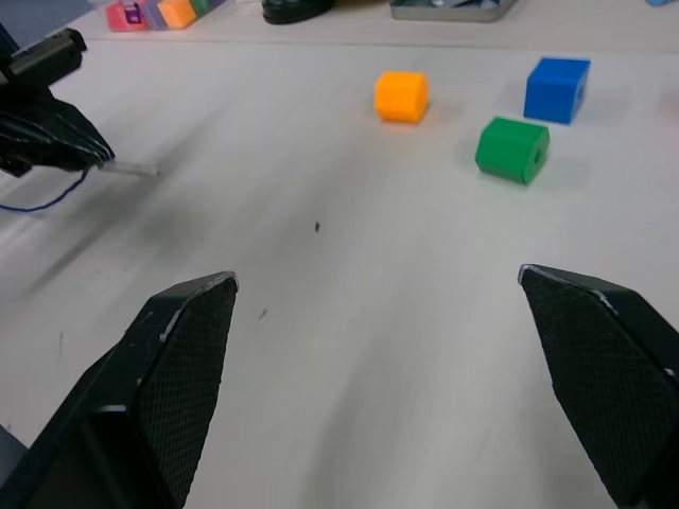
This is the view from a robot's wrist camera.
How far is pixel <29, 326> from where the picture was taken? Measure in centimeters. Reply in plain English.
In camera coordinates, pixel <29, 326> has a depth of 24.1 cm.
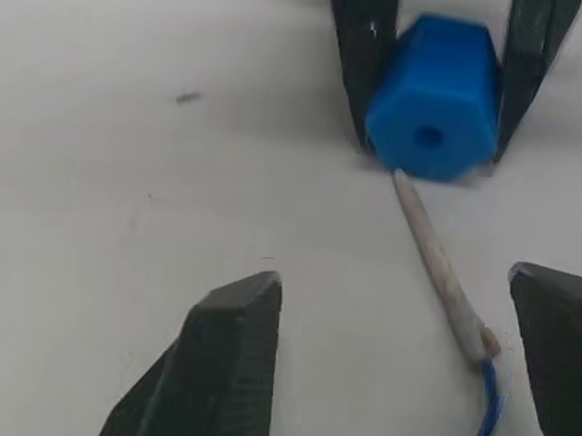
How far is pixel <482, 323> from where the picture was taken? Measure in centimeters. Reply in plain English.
In camera coordinates, pixel <482, 323> has a depth of 11.6 cm.
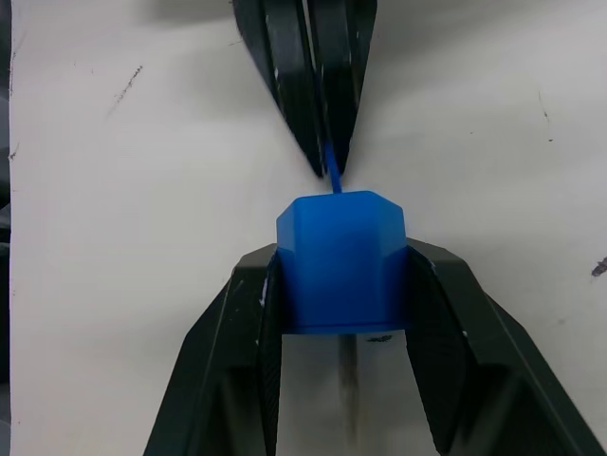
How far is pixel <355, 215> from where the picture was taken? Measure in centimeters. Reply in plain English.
In camera coordinates, pixel <355, 215> has a depth of 7.8 cm.
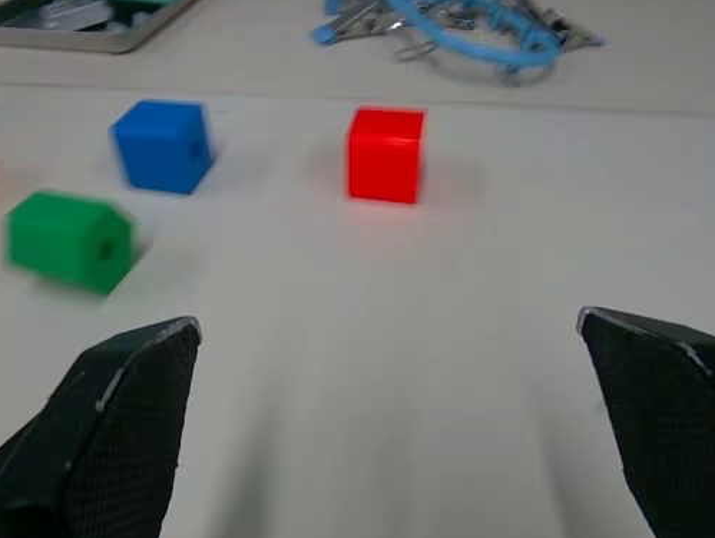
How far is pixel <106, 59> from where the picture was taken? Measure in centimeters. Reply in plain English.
In camera coordinates, pixel <106, 59> has a depth of 35.9 cm.
